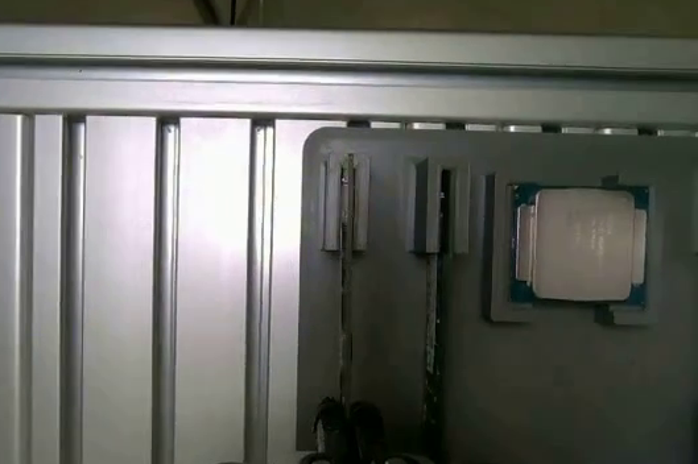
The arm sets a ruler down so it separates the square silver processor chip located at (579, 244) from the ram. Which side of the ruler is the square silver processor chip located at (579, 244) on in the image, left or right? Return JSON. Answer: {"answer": "right"}
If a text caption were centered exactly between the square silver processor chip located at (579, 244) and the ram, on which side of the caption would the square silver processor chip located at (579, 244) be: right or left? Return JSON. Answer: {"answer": "right"}
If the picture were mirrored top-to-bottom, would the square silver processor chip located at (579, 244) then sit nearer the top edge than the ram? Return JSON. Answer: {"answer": "no"}
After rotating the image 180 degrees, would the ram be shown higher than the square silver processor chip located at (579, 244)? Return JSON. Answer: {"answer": "yes"}
